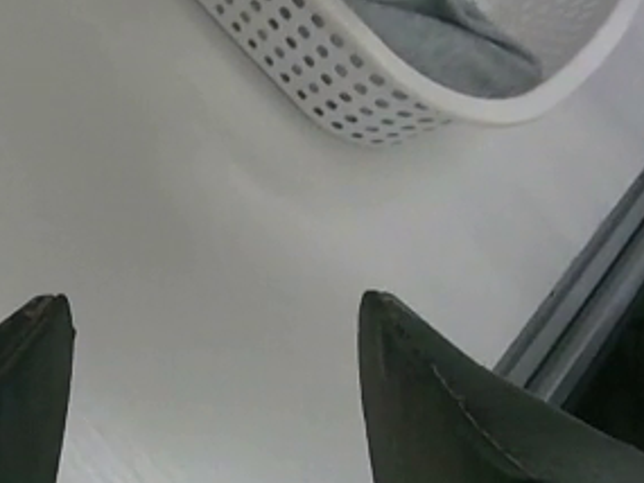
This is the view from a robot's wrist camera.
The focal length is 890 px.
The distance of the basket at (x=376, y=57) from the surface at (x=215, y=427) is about 161 millimeters.
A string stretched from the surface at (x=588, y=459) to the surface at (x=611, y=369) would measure 402 millimeters.
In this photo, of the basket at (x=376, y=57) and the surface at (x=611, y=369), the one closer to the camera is the basket at (x=376, y=57).
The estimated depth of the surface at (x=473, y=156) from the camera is 488 millimeters.
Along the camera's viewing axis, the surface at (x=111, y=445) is 332 millimeters out.
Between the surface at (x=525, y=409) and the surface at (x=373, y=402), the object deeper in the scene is the surface at (x=373, y=402).
